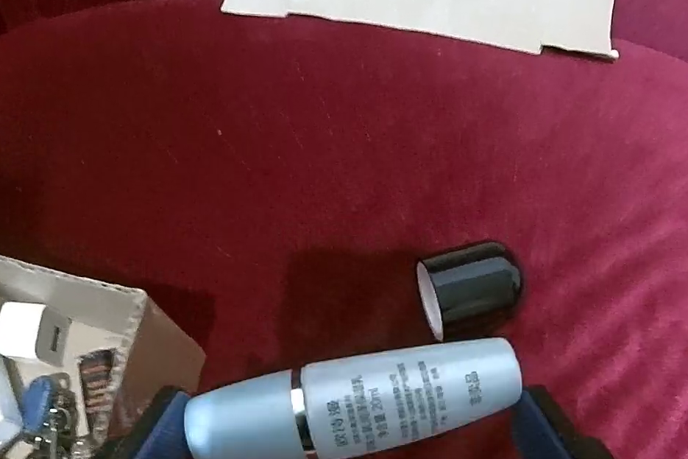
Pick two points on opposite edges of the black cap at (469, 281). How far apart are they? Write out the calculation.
Physical size ~ 3.4 cm
Edges: (461, 246), (481, 328)
Apparent size = sqrt((481 - 461)**2 + (328 - 246)**2) = 84 px
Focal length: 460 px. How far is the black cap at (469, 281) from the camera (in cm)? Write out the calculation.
Depth = focal length * physical size / apparent size = 460 * 3.4 / 84 = 18.6 cm
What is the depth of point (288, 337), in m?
0.20
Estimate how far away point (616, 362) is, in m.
0.19
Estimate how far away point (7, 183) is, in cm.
25.0
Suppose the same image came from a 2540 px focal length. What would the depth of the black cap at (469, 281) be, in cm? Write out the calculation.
Depth = focal length * physical size / apparent size = 2540 * 3.4 / 84 = 102.8 cm
